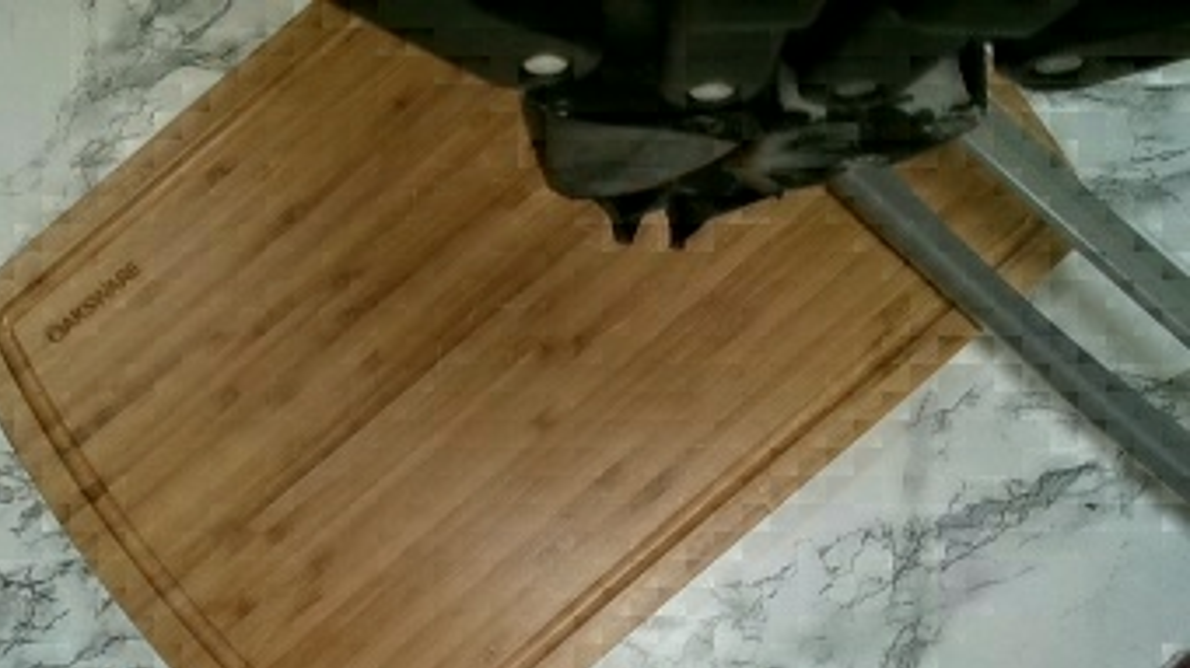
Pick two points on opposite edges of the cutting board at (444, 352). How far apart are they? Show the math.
Physical span ≈ 29.7 cm
Endpoints: (217, 88), (660, 602)
Span in the image = √((660 - 217)² + (602 - 88)²) = 679 px
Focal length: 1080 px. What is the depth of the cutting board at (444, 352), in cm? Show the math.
Distance = focal length × physical span / span in the image = 1080 × 29.7 / 679 = 47.2 cm
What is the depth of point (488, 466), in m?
0.446
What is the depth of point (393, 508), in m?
0.447
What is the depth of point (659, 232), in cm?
45.1
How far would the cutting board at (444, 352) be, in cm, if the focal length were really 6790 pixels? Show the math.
Distance = focal length × physical span / span in the image = 6790 × 29.7 / 679 = 297.0 cm
